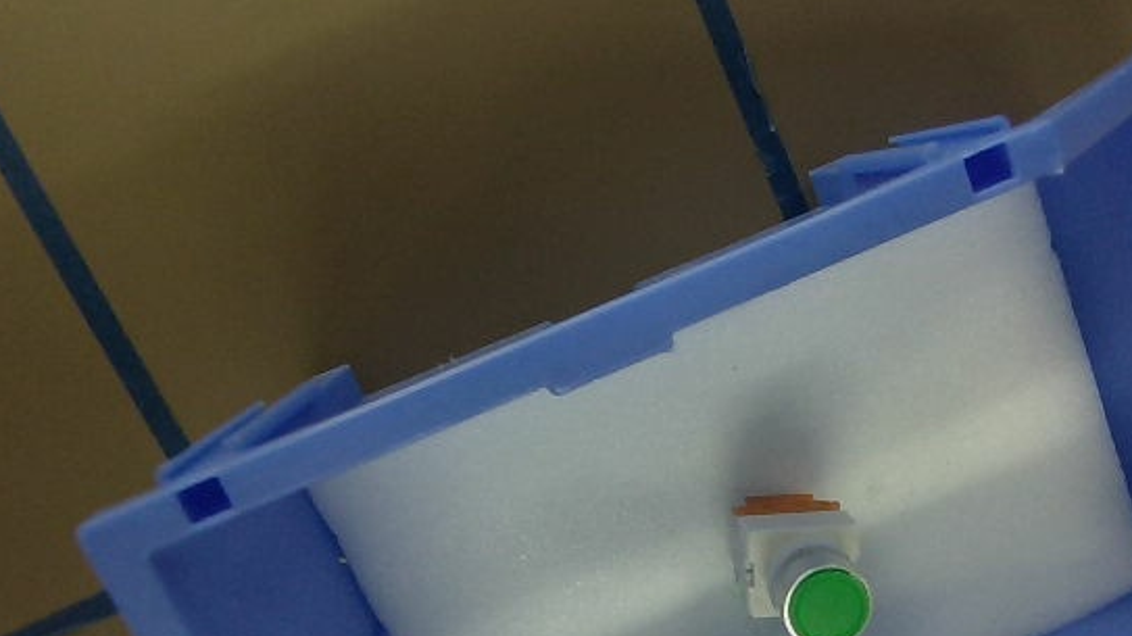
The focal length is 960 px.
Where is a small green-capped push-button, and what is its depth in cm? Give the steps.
Location: (828, 605)
Edge pixels: (786, 608), (872, 608)
Apparent size = 872 - 786 = 86 px
True size: about 3.0 cm
Depth = focal length * true size / apparent size = 960 * 3.0 / 86 = 33.5 cm
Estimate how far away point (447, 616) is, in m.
0.352
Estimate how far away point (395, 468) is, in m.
0.341
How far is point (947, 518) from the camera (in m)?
0.367
